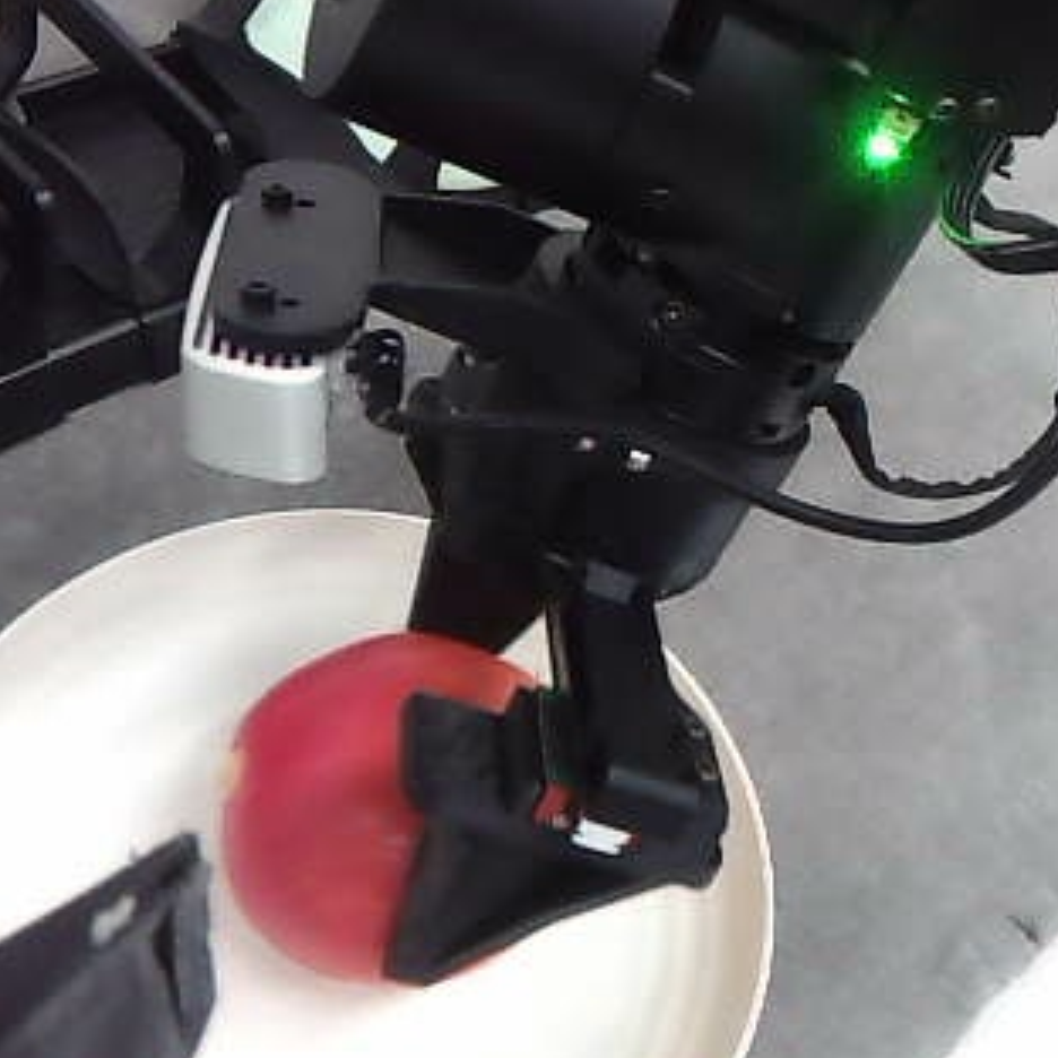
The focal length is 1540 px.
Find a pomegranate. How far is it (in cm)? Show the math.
Pixel: (303, 812)
Edge pixels: (272, 940), (418, 634)
Size in the image = √((418 - 272)² + (940 - 634)²) = 339 px
Real size ≈ 7.2 cm
Depth = focal length × real size / size in the image = 1540 × 7.2 / 339 = 32.7 cm
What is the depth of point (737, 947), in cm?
38.6
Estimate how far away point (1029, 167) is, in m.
0.682
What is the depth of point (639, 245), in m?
0.262
